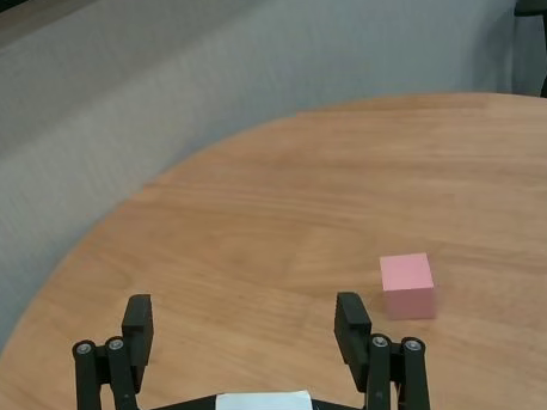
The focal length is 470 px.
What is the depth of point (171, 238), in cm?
46.6
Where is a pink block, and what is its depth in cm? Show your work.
Pixel: (406, 275)
Edges: (404, 255), (412, 318)
Apparent span = √((412 − 404)² + (318 − 255)²) = 64 px
Real span ≈ 4.1 cm
Depth = focal length × real span ÷ apparent span = 470 × 4.1 ÷ 64 = 30.1 cm
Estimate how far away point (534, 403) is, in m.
0.245
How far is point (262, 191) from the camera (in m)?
0.481
